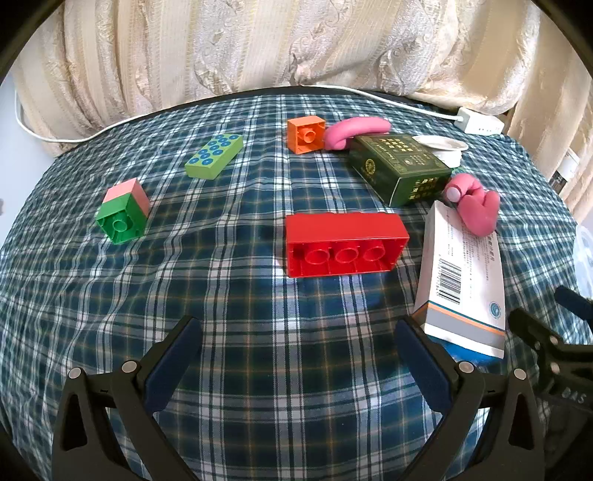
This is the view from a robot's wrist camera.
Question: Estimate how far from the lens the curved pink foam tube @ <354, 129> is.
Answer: 16.9 cm

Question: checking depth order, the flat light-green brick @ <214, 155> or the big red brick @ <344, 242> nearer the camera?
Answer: the big red brick

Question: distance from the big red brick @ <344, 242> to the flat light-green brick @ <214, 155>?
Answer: 14.4 cm

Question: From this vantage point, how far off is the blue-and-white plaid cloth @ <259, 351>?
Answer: 10.4 cm

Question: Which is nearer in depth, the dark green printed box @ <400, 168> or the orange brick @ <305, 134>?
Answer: the dark green printed box

